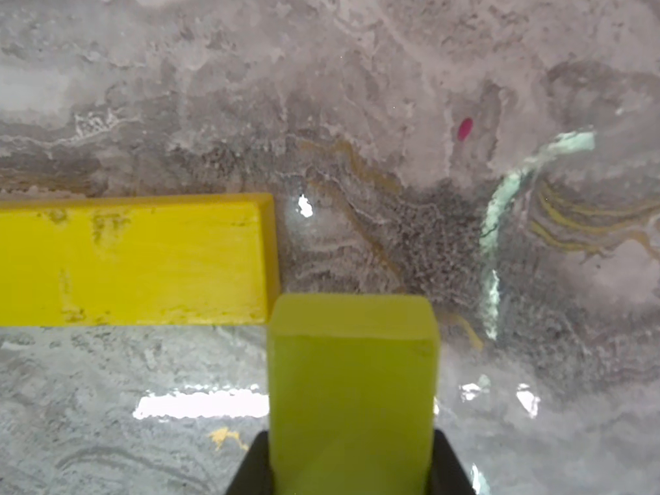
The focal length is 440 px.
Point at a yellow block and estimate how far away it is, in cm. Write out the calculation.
Position in the image: (151, 260)
Endpoints: (95, 199), (98, 324)
Span in pixels = sqrt((98 - 95)**2 + (324 - 199)**2) = 125 px
Physical span ~ 2.9 cm
Distance from the camera = focal length * physical span / span in pixels = 440 * 2.9 / 125 = 10.2 cm
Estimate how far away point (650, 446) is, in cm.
12.1
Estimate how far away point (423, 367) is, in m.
0.07
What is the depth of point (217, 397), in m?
0.13
